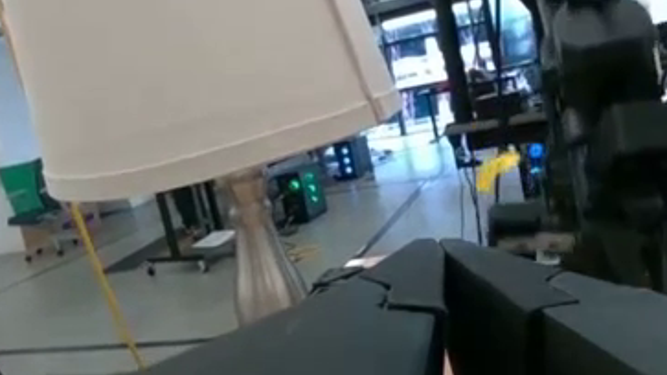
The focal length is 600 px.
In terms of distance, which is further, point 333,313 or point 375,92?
point 375,92

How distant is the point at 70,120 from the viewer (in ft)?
1.136

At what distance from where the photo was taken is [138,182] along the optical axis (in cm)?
33.8

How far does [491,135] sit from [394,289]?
4.257 feet

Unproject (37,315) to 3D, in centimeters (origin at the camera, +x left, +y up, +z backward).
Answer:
(202.7, -87.3, -428.8)

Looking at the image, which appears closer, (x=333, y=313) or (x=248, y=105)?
(x=333, y=313)

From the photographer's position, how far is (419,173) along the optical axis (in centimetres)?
506.6

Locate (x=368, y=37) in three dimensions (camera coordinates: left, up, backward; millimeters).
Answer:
(-23, 98, -383)

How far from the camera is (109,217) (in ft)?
21.389

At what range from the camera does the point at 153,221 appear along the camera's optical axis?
5966mm

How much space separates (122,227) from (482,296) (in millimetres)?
6397

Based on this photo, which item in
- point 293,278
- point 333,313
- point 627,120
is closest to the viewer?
point 333,313

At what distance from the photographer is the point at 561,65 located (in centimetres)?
37.0

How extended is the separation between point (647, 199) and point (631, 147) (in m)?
0.046

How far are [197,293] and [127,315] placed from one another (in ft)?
1.423

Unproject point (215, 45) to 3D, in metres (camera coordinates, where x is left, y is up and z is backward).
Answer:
(0.064, 0.079, -0.331)

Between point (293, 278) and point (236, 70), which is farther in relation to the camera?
point (293, 278)

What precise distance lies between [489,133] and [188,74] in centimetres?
108.2

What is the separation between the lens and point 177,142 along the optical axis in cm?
33.3

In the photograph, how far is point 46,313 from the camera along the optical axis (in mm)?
4292

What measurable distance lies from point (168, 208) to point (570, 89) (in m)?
4.852

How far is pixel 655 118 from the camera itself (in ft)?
1.050

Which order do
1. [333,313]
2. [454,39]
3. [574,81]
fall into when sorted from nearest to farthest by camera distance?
1. [333,313]
2. [574,81]
3. [454,39]
